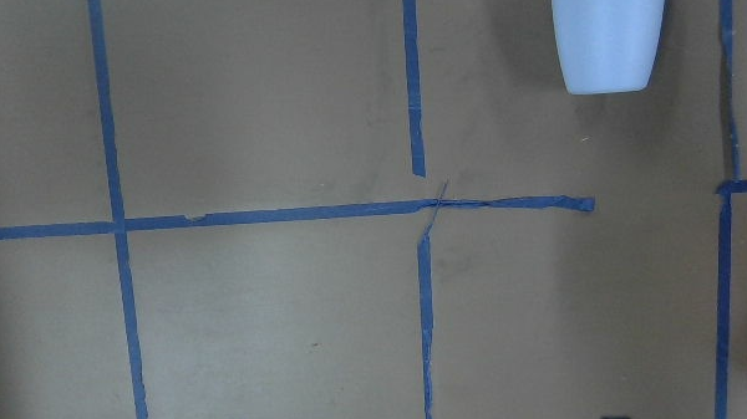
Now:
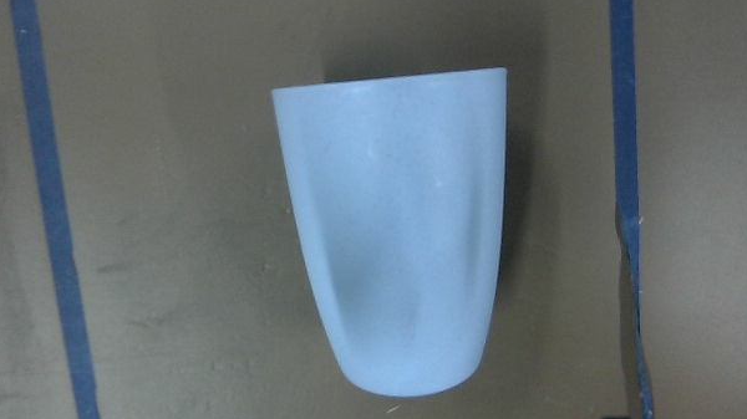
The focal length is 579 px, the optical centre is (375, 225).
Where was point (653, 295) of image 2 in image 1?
[738, 72]
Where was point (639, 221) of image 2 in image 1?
[732, 33]
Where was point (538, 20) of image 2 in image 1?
out of view
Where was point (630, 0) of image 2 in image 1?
out of view
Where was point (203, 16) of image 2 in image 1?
out of view
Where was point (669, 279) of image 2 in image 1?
out of view
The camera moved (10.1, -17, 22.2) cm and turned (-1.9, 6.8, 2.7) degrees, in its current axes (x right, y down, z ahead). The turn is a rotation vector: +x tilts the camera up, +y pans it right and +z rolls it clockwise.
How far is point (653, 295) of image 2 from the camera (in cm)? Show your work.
Match in image 1: (738, 72)
Lens distortion: small
With the camera's turn undone = (738, 72) rotated by (1.9, -6.8, -2.7) degrees = (644, 47)
Shift in y = 47 − 295 = -248 px
Pixels from centre = 47 − 225 = -178 px
Depth = (focal length × move down − pixels from centre × move ahead) ÷ shift = (579 × (-17) − (-178) × 22.2) ÷ (-248) = (-9843 − (-3951.6)) ÷ (-248) = -5891.4 ÷ (-248) = 23.8 cm
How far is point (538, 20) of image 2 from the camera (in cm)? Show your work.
Match in image 1: out of view, so can't triangulate
Depth ≈ 21.2 cm
